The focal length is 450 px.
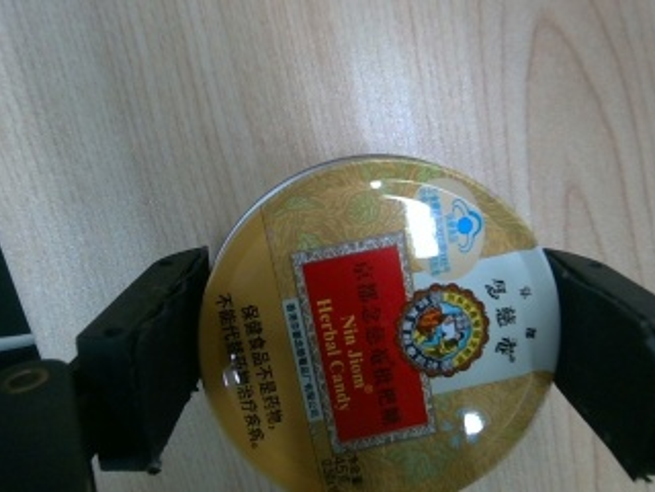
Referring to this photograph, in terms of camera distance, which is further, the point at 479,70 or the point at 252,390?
the point at 479,70

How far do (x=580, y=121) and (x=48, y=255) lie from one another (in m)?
0.13

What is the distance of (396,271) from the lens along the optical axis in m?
0.07

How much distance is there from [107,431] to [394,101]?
0.280 ft

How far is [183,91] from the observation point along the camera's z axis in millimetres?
100

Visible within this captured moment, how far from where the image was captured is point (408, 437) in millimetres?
76

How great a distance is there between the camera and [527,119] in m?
0.10

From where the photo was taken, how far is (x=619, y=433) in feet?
0.22

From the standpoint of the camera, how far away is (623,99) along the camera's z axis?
0.341 ft

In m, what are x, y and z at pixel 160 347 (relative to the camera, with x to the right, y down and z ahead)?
(-0.026, 0.016, 0.070)

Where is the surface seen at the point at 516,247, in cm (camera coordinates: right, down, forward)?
(3.2, 0.0, 7.4)

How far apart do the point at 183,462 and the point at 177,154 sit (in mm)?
76

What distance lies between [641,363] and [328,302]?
0.05m

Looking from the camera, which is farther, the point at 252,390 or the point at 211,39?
the point at 211,39

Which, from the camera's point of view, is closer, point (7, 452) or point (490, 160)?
point (7, 452)

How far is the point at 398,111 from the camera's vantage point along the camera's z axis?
103 mm

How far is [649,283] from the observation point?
0.11 m

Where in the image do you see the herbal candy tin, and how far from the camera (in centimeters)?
(381, 329), 7.8 centimeters
